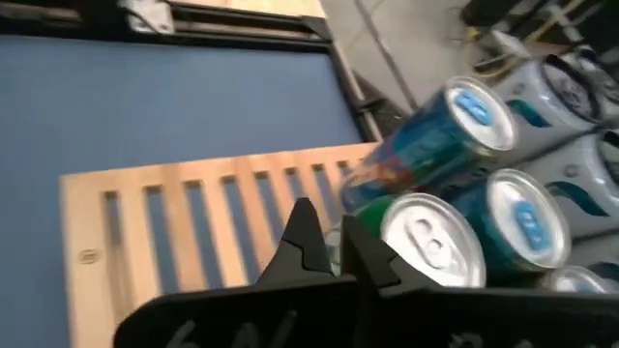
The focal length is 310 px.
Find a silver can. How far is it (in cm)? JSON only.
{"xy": [546, 93], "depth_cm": 18.7}
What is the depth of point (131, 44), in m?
0.443
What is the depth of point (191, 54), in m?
0.479
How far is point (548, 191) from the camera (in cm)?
18.8
